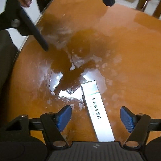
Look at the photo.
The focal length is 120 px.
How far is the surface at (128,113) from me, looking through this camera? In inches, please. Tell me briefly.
From where the picture was taken, the surface at (128,113) is about 4.3 in away.

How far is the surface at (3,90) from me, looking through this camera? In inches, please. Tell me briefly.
From where the picture was taken, the surface at (3,90) is about 8.9 in away.

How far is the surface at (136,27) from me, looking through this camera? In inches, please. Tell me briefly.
From where the picture was taken, the surface at (136,27) is about 10.0 in away.

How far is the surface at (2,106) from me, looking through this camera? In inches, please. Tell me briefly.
From where the picture was taken, the surface at (2,106) is about 8.5 in away.

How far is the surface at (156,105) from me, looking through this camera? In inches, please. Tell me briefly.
From where the picture was taken, the surface at (156,105) is about 8.1 in away.

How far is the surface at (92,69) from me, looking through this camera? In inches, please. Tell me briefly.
From where the picture was taken, the surface at (92,69) is about 9.0 in away.

